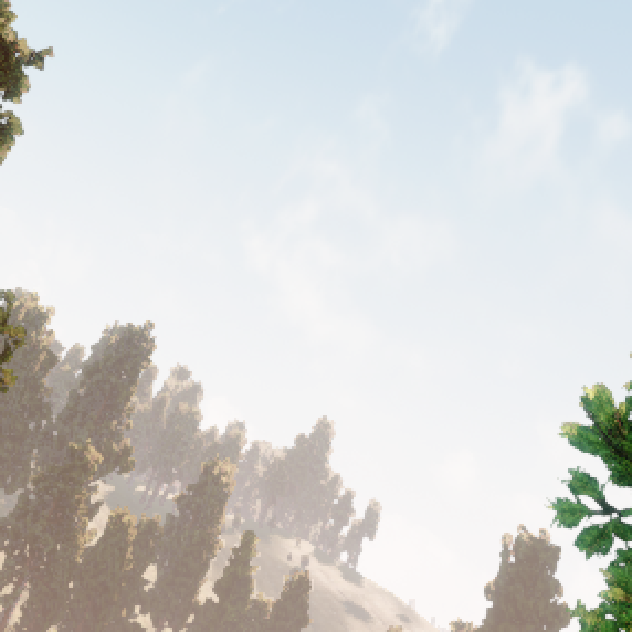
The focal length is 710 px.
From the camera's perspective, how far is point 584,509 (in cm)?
340

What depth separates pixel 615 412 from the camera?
3.59 m

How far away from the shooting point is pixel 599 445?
3485 mm

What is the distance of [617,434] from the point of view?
11.7 ft
